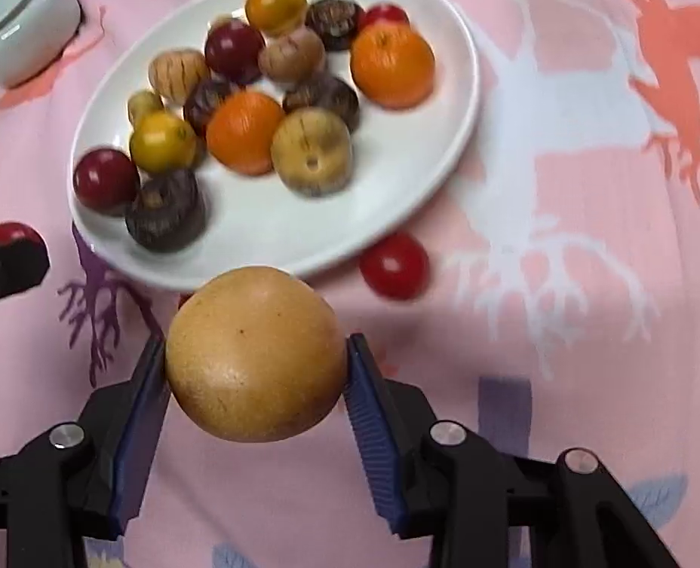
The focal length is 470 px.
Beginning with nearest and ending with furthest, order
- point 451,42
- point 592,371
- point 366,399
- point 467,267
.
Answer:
point 366,399 → point 592,371 → point 467,267 → point 451,42

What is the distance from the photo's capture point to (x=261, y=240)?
0.755 feet

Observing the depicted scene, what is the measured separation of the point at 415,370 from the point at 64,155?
0.303m

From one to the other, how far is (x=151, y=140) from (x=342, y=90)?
109 mm

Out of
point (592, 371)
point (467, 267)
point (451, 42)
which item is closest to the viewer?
point (592, 371)

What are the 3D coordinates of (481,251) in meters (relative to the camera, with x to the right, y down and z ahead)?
(0.062, -0.014, 0.212)

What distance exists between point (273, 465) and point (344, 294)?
0.086 metres

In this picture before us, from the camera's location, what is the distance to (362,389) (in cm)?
10.6

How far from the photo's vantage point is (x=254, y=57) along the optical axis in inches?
10.23

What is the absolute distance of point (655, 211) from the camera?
0.630ft

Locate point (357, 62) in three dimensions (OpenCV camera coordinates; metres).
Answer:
(0.007, -0.114, 0.223)

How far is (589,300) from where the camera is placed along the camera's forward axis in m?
0.191

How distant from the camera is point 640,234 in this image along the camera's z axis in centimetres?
19.2

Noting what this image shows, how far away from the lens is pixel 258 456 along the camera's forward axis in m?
0.198

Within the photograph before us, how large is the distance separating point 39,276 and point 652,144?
288mm

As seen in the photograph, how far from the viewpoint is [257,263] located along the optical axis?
0.739 ft

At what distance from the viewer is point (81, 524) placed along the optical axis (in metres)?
0.061

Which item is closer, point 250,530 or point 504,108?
point 250,530

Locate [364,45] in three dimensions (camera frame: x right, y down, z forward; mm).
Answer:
(12, -122, 218)

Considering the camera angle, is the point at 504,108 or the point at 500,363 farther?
the point at 504,108

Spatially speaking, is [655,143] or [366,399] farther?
[655,143]

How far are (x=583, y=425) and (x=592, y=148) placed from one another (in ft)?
0.441

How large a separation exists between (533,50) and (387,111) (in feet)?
0.340
